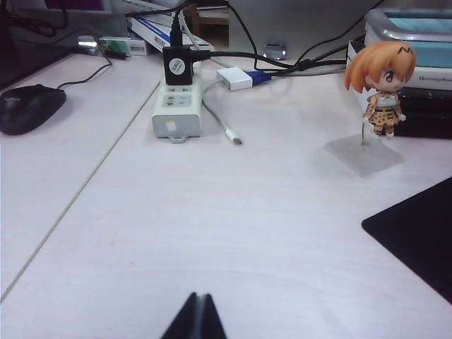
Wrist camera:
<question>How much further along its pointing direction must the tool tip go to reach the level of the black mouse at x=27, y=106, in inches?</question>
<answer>The black mouse at x=27, y=106: 12.8 inches.</answer>
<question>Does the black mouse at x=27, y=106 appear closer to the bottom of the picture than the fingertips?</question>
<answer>No.</answer>
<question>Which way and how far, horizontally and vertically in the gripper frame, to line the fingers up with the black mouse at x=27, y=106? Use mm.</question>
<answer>It's 251 millimeters to the left and 46 millimeters down.</answer>
